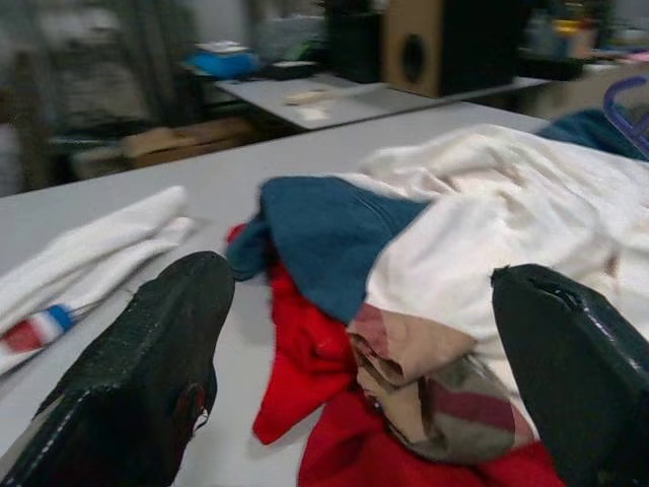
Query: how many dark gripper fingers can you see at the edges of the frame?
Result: There are two dark gripper fingers in view.
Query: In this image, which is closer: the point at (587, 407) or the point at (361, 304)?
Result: Closer: the point at (587, 407)
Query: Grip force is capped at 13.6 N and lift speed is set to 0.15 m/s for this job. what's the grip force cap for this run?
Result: 13.6 N
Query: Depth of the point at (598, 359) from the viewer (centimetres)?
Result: Approximately 6.4 cm.
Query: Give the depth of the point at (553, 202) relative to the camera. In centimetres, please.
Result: That's 33.0 cm.
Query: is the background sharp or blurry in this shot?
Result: The background is blurry.
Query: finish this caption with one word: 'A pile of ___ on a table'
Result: Fabric
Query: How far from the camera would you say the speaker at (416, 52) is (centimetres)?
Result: Its depth is about 96.8 cm.
